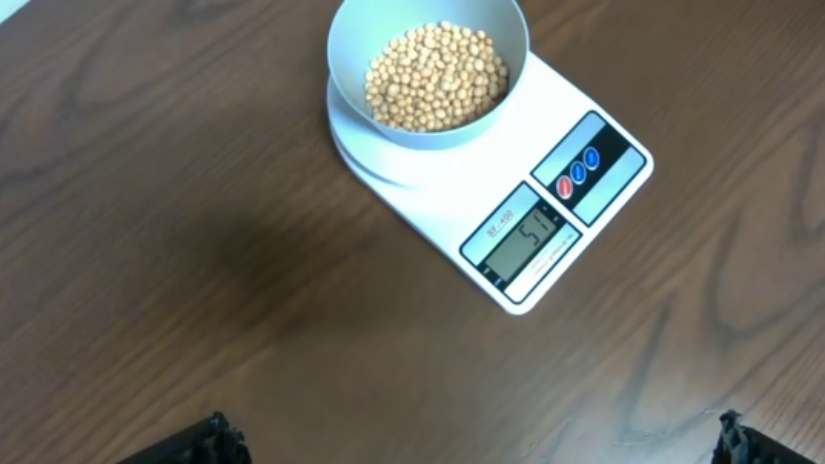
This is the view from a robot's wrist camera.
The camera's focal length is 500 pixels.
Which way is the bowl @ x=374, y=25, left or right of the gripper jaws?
left
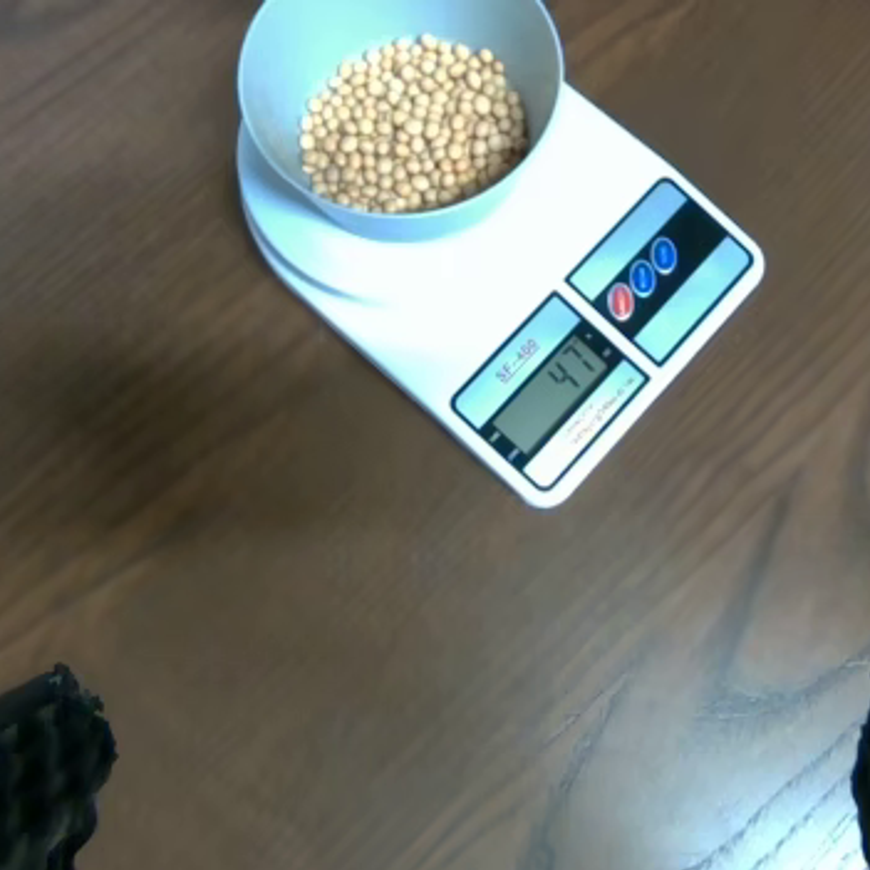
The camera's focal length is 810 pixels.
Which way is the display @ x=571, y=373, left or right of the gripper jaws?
right
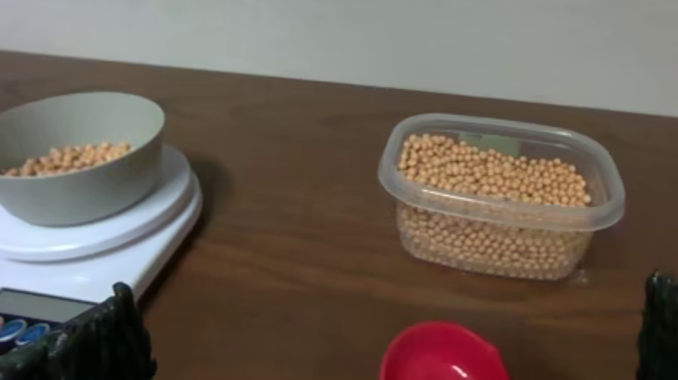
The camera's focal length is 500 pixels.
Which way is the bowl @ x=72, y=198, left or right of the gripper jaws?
left
